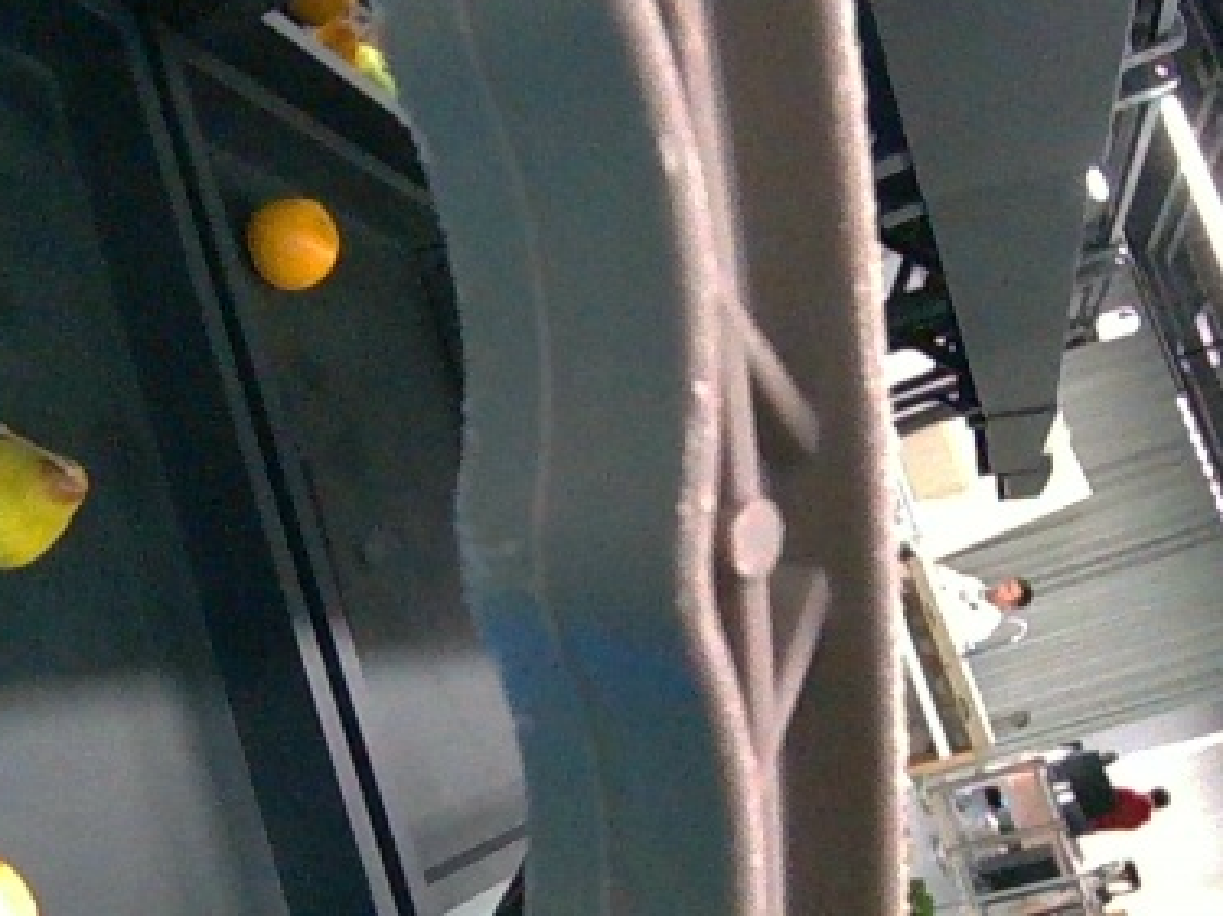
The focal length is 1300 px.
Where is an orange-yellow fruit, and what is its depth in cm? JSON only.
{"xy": [298, 242], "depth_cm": 116.4}
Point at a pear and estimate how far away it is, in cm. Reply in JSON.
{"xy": [14, 493], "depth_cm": 69.0}
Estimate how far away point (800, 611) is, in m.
0.069
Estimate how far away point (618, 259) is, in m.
0.066
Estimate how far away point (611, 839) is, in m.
0.066
